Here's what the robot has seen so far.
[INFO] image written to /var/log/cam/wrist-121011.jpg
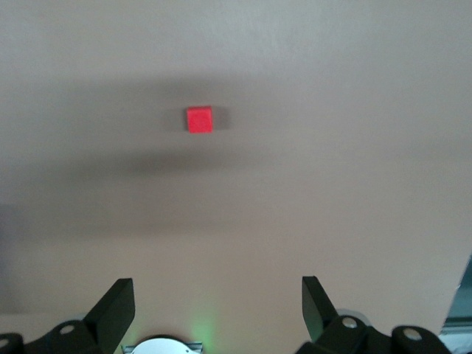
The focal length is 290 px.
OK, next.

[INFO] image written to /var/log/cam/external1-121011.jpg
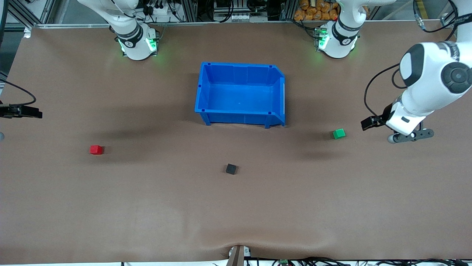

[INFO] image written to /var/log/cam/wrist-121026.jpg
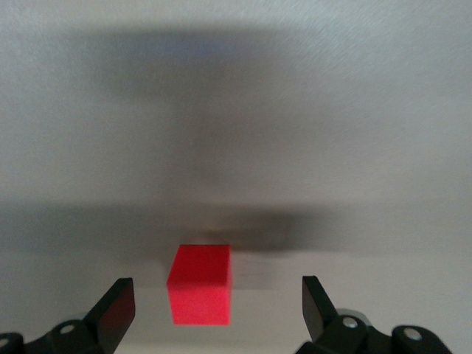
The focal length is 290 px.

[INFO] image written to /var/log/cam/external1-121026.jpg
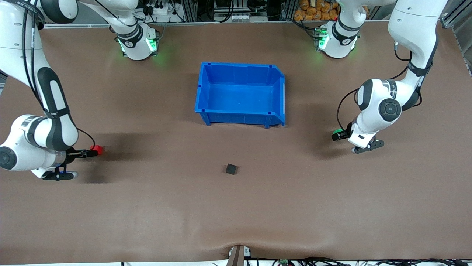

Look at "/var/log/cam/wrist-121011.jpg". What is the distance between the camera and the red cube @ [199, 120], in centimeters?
Roughly 42.9 centimetres

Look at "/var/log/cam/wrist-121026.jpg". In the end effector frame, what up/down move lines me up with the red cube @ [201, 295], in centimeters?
0.8 centimetres down

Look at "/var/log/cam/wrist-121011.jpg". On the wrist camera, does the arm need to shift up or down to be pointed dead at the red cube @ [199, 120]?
Up

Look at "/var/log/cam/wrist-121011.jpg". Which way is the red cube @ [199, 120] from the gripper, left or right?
Left

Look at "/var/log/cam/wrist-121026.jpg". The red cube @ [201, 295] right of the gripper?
No

